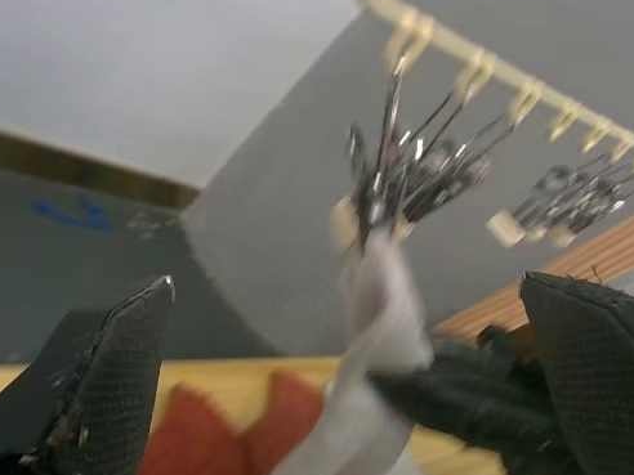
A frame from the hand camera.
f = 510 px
Depth reading at pixel (96, 372)? Measure in cm.
6.7 centimetres
Depth reading at pixel (375, 437)? Measure in cm.
17.1 centimetres
Depth reading at pixel (120, 471)? Measure in cm.
7.2 centimetres
Depth reading at pixel (239, 431)? Measure in cm.
33.0 centimetres
Depth reading at pixel (202, 444)? Measure in cm.
30.1 centimetres
